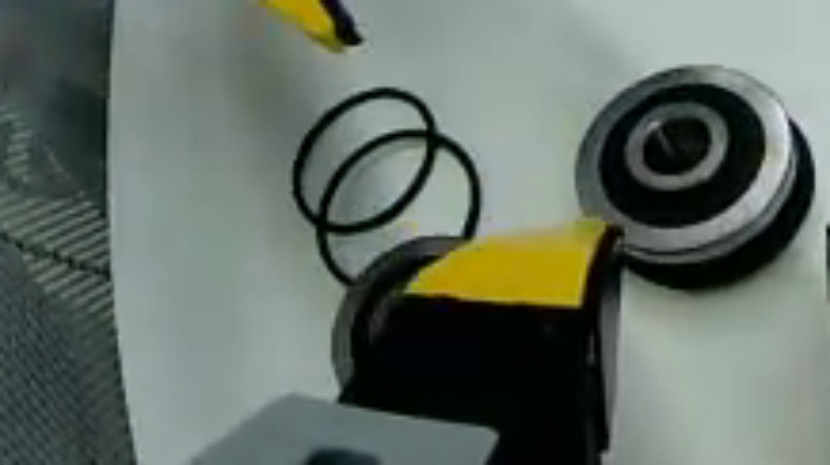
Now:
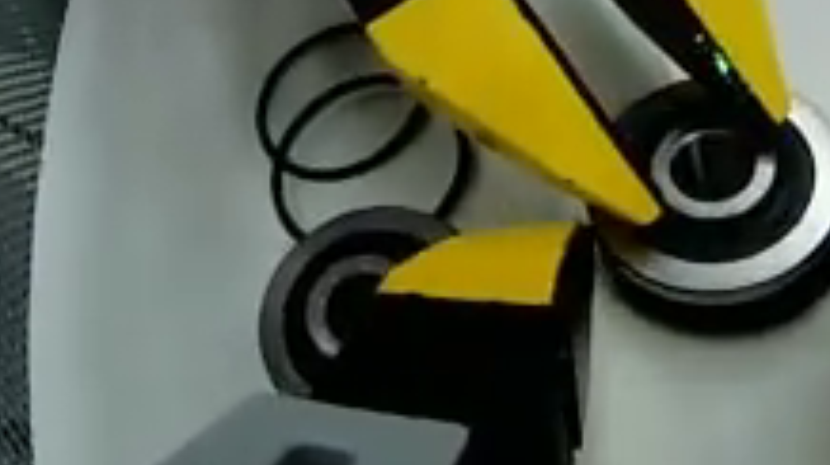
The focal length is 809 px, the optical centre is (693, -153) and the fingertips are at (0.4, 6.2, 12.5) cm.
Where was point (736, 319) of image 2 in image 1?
[714, 274]
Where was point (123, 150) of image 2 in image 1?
[179, 247]
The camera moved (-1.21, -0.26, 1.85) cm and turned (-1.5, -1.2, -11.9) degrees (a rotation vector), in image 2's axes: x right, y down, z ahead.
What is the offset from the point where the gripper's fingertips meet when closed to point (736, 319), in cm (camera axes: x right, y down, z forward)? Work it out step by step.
Match in image 1: (714, 274)
Lens distortion: too large to triangulate
Depth by eye ≈ 11.2 cm
Right of the camera ≈ 0.7 cm
Down from the camera ≈ 7.5 cm
From the fingertips = (right, down, depth) − fingertips = (0.7, 7.5, 11.2) − (0.4, 6.2, 12.5) = (0.3, 1.3, -1.3) cm
Between the fingers? maybe
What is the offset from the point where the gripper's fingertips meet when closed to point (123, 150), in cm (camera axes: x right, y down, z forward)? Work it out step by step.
Match in image 1: (179, 247)
Lens distortion: noticeable, but triangulation still works here
Without the rotation = (179, 247) rotated by (1.5, 1.2, 11.9) degrees = (141, 106)
Shift in y = 106 − 150 = -44 px
Pixels from centre = 106 − (-153) = 259 px
Depth = (focal length × move down − pixels from centre × move ahead) ÷ shift = (809 × (-0.26) − 259 × 1.85) ÷ (-44) = (-210.34 − 479.15) ÷ (-44) = -689.49 ÷ (-44) = 15.7 cm
Right of the camera ≈ -14.4 cm
Down from the camera ≈ 7.7 cm
From the fingertips = (right, down, depth) − fingertips = (-14.4, 7.7, 15.7) − (0.4, 6.2, 12.5) = (-14.8, 1.5, 3.2) cm
Between the fingers? no
